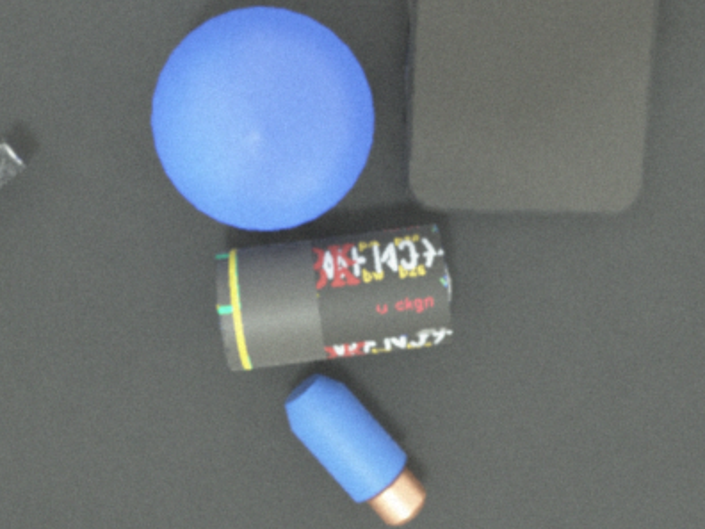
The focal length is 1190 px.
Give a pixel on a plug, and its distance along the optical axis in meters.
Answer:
(355, 447), 0.335 meters

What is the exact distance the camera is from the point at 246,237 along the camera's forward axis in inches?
13.50

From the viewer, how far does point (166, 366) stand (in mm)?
349

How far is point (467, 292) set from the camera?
34.8 centimetres

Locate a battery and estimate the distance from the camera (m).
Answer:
[333, 298], 0.313 m

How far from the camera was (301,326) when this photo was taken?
0.315 meters

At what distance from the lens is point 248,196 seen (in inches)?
11.42

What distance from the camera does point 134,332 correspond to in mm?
347

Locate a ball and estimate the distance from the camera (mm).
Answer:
(262, 118), 281 mm

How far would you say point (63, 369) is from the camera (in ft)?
1.142
